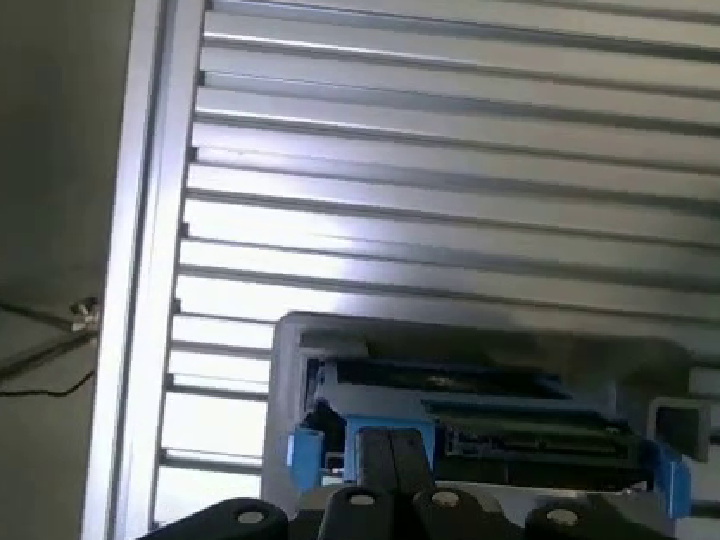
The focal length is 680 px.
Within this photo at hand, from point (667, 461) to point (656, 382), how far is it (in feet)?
0.57

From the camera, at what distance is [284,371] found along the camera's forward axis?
34.8 cm

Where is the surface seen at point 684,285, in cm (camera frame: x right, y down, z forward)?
(17.0, 0.8, 36.0)

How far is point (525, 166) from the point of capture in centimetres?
35.4

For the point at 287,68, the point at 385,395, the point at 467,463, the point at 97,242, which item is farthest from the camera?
the point at 97,242

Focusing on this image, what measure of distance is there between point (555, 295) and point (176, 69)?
0.23 meters

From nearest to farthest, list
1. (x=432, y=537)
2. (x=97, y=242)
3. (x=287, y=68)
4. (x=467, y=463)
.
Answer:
(x=432, y=537) → (x=467, y=463) → (x=287, y=68) → (x=97, y=242)

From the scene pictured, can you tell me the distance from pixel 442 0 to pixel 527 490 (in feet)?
0.82

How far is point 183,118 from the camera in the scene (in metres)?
0.35

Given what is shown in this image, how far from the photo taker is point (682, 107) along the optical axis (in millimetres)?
355

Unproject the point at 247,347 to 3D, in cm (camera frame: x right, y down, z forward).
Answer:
(-5.9, 4.0, 35.5)

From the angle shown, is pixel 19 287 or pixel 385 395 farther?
pixel 19 287

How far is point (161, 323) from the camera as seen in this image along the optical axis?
13.85 inches

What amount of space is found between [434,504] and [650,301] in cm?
28.7

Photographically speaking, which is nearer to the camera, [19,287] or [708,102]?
[708,102]

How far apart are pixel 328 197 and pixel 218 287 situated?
0.243 feet

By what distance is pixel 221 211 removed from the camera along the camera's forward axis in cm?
35.2

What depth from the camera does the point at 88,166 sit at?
44.99 inches

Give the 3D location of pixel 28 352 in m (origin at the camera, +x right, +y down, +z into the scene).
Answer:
(-0.319, 0.080, 0.644)

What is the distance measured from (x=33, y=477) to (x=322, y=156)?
1081 mm

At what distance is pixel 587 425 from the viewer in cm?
22.5

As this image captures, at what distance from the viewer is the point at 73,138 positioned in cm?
114.1
